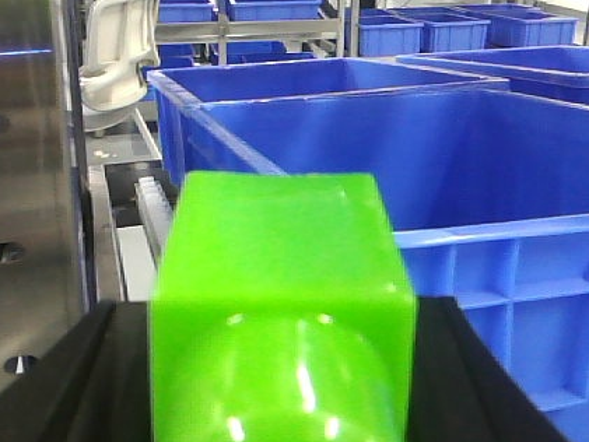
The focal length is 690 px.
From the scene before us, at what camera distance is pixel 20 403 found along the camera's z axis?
3.37 inches

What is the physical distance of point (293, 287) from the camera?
0.291 feet

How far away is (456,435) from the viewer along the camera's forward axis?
0.278 feet

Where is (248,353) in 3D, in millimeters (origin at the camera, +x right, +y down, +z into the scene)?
(-6, 16, 85)

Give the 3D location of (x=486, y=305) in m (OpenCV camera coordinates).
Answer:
(0.073, 0.032, 0.274)

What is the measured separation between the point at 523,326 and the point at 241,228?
214 mm

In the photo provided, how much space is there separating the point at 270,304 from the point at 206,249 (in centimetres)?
1.4

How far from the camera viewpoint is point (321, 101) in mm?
663

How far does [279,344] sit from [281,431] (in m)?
0.010

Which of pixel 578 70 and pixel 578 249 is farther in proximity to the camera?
pixel 578 70

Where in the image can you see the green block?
(276,262)

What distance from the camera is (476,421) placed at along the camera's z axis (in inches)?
3.44

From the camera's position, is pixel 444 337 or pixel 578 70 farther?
pixel 578 70

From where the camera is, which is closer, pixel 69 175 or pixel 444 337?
pixel 444 337

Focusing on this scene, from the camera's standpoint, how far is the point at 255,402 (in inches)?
3.15

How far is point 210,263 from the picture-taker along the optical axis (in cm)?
9.3

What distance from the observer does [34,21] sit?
215mm

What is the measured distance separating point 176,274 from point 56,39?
6.17 inches
